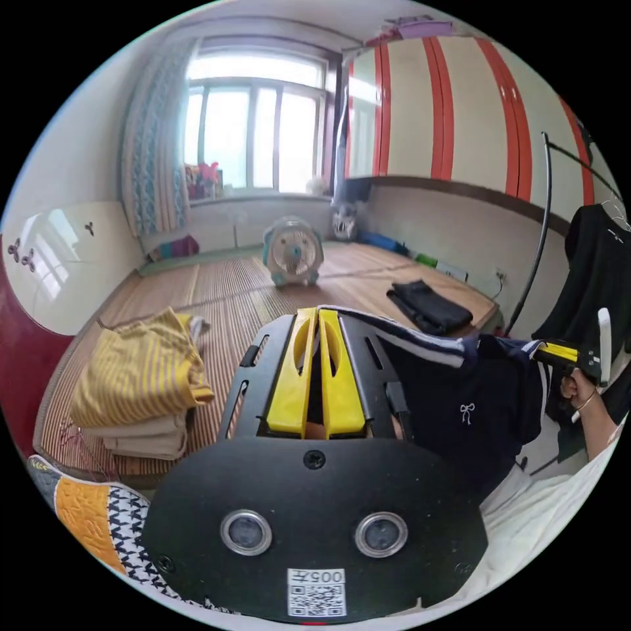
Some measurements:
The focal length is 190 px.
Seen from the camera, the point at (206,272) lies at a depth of 51.3 in.
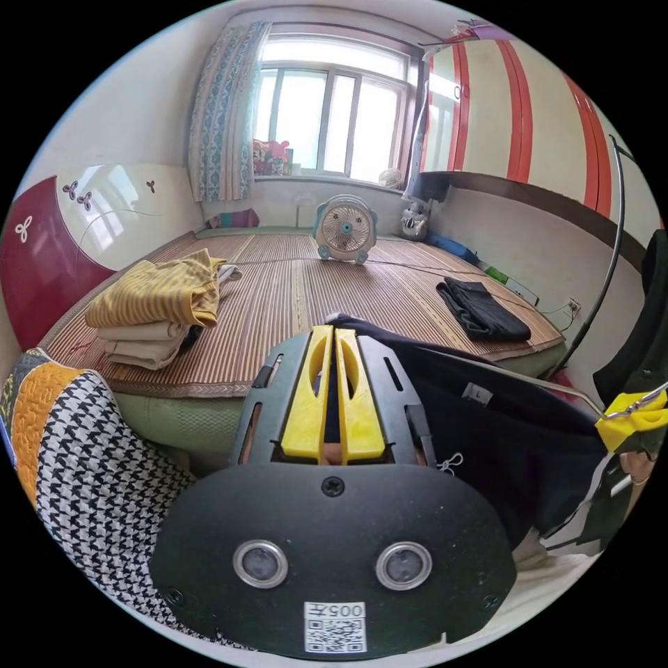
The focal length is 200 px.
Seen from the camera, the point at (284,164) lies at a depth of 65.7 in.
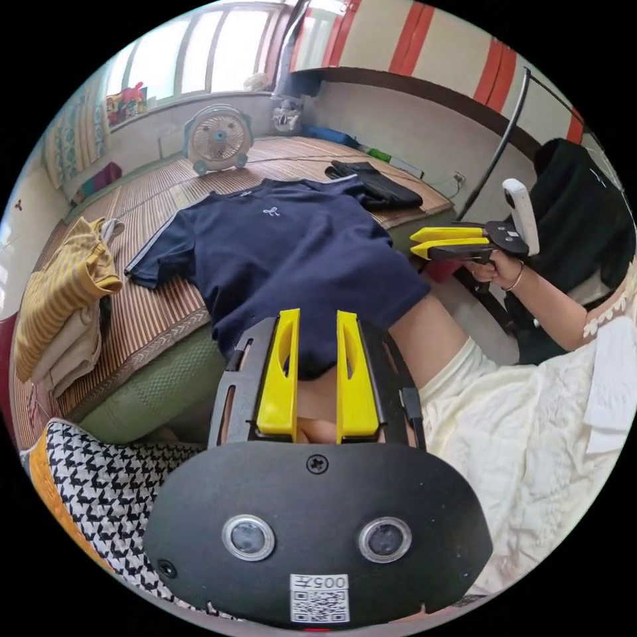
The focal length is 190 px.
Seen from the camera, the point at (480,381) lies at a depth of 11.8 in.
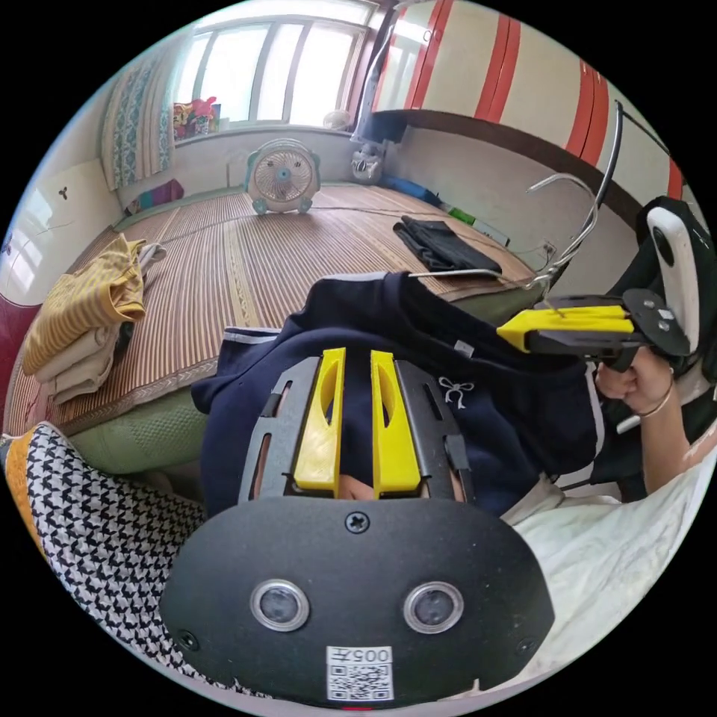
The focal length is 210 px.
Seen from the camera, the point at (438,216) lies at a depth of 51.7 in.
